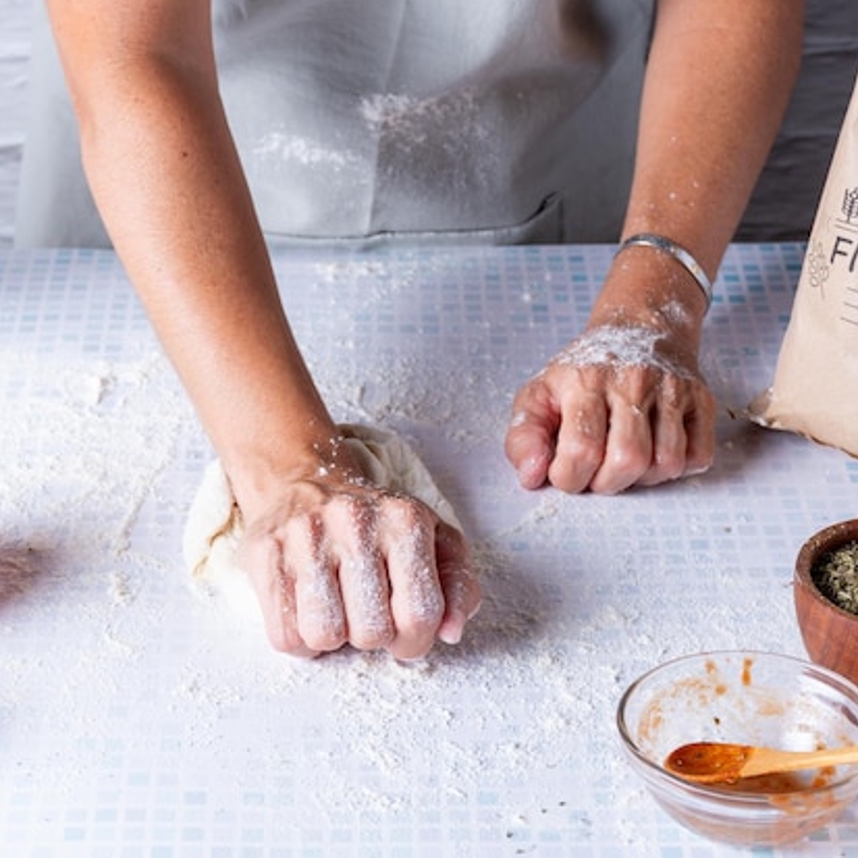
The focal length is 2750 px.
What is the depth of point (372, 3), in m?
1.459
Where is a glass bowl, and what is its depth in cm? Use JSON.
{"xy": [755, 721], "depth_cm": 115.7}
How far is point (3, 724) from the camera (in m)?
1.165
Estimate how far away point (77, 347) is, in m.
1.417
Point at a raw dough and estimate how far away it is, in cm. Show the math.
Position in the image: (227, 522)
Edges: (185, 557), (420, 460)
Size in pixels = √((420 - 185)² + (557 - 460)²) = 254 px
True size ≈ 11.6 cm
Depth = focal length × true size / size in pixels = 2750 × 11.6 / 254 = 125.6 cm
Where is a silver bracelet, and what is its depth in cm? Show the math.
Position in the image: (678, 256)
Edges: (636, 233), (713, 287)
Size in pixels = √((713 - 636)² + (287 - 233)²) = 94 px
True size ≈ 4.7 cm
Depth = focal length × true size / size in pixels = 2750 × 4.7 / 94 = 137.5 cm
